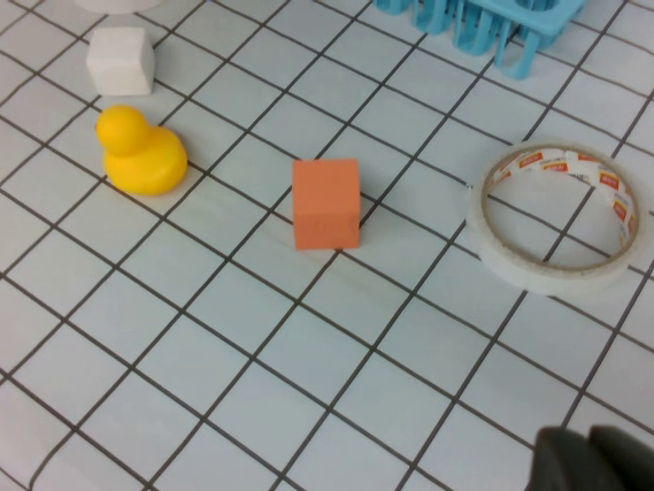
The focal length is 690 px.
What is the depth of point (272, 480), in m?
0.33
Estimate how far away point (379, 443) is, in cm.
33.9
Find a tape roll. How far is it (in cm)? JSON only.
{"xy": [555, 207], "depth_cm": 40.5}
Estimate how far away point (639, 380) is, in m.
0.35
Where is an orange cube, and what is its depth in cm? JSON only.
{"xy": [328, 205], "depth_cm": 36.6}
